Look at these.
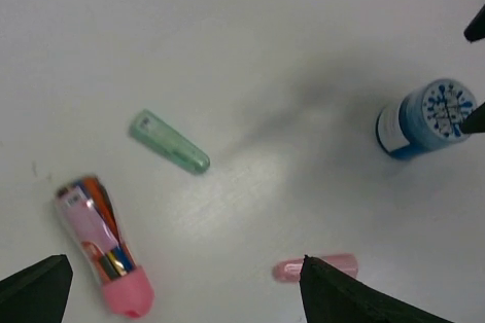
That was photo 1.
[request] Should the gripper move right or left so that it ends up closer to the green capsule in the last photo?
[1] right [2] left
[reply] [2] left
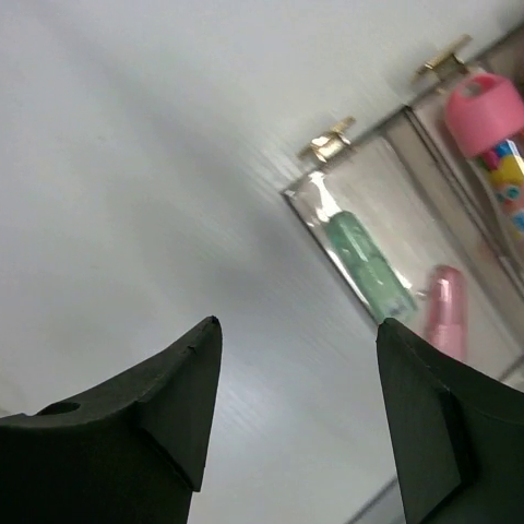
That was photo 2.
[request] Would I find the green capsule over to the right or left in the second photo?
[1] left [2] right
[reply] [2] right
